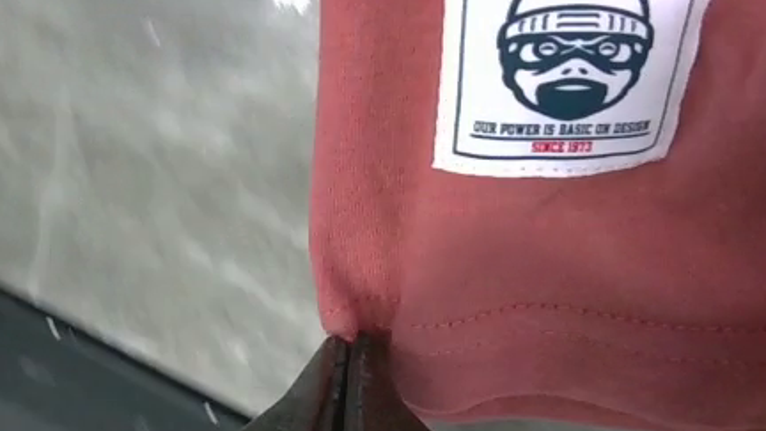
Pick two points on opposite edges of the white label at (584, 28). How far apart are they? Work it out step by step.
True size ~ 3.9 cm
Opposite edges: (443, 22), (698, 34)
Size in pixels = sqrt((698 - 443)**2 + (34 - 22)**2) = 255 px
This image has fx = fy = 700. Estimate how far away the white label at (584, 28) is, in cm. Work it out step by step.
Depth = focal length * true size / size in pixels = 700 * 3.9 / 255 = 10.7 cm
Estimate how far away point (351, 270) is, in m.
0.139
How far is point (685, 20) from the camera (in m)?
0.105
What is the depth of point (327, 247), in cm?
13.8
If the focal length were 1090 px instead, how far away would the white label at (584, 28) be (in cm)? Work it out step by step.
Depth = focal length * true size / size in pixels = 1090 * 3.9 / 255 = 16.7 cm
